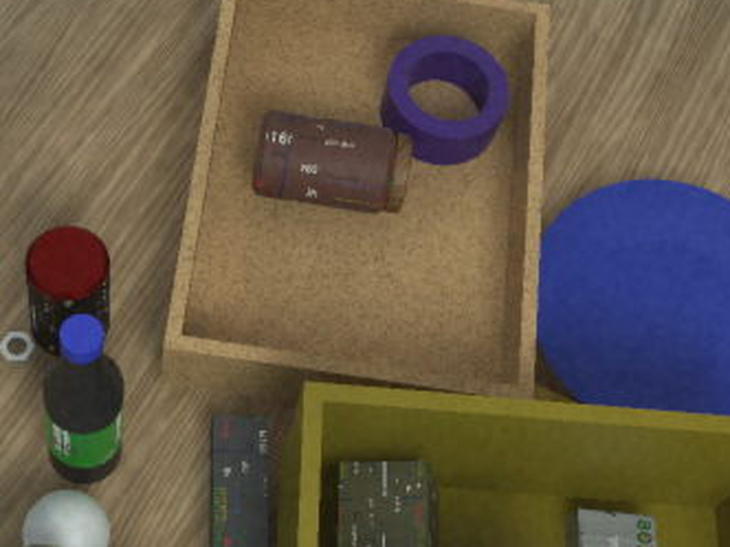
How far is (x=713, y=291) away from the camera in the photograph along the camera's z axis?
4.555ft

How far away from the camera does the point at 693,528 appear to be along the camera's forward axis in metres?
1.284

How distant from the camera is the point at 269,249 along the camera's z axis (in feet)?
4.396

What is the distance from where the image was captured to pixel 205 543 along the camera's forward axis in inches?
47.92

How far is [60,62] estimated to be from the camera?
55.05 inches

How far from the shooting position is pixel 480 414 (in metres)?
1.119

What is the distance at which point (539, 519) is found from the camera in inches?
49.86

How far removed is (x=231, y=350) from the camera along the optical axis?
1213mm
